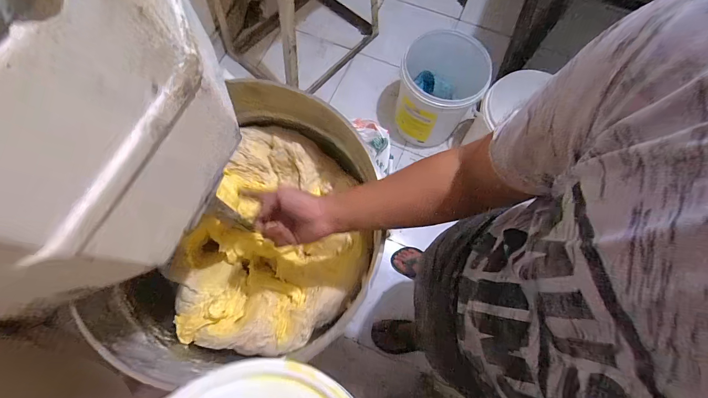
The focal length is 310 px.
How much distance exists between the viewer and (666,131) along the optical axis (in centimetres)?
15.6

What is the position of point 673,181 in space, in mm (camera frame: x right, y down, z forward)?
(158, -8, 156)

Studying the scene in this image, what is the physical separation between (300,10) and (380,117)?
73.2 cm

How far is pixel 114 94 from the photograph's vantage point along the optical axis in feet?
0.719

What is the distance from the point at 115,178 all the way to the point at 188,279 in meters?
0.388

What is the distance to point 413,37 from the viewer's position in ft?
5.313

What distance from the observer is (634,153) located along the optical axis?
0.553 feet

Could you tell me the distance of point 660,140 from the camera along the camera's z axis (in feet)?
0.520

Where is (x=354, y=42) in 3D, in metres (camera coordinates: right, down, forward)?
(0.004, -0.794, 1.597)

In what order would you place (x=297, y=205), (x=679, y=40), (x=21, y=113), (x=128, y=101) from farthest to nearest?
(x=297, y=205) > (x=128, y=101) > (x=21, y=113) > (x=679, y=40)

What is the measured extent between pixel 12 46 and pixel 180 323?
19.59 inches

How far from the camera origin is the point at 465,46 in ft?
3.892

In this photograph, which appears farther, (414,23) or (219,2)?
(414,23)

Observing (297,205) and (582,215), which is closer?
(582,215)

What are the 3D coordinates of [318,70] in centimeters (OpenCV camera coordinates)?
(-18.3, -65.5, 160.1)

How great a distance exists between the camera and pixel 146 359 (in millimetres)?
439

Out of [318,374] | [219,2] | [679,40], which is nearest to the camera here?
[679,40]

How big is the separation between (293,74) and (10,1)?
116.4cm

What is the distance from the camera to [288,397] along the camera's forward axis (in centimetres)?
33.3

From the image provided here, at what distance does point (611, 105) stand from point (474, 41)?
1180mm

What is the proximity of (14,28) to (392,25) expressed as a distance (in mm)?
1697

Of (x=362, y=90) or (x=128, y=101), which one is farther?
(x=362, y=90)

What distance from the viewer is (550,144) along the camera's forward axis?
23.0 centimetres
